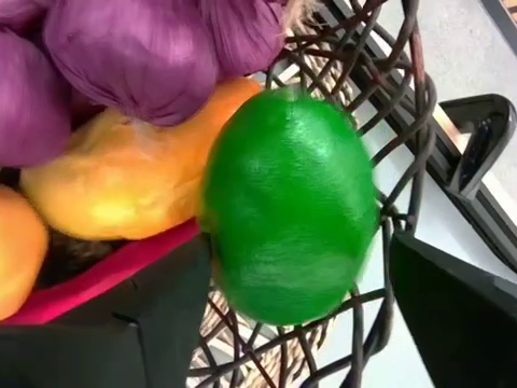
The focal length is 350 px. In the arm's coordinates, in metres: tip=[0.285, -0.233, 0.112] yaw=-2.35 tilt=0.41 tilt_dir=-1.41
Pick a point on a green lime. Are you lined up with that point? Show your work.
Green lime: pixel (293, 205)
Where the gripper would land: (308, 250)
Offset right in the image ~ -0.006 m
Offset up in the image ~ 0.015 m
Image right, in the arm's axes = (cos(yaw), sin(yaw)) = (cos(-2.35), sin(-2.35)) = (-0.703, -0.711)
Image up, in the arm's axes = (-sin(yaw), cos(yaw)) = (0.711, -0.703)
Move = offset right * image right + offset up * image up = -0.006 * (-0.703, -0.711) + 0.015 * (0.711, -0.703) = (0.015, -0.006) m
Goal = tip + move = (0.285, -0.233) + (0.015, -0.006) = (0.300, -0.239) m
Length of the move = sqrt(0.015**2 + (-0.006)**2) = 0.016 m
Lined up (within 0.02 m)? 0.016 < 0.02, so yes
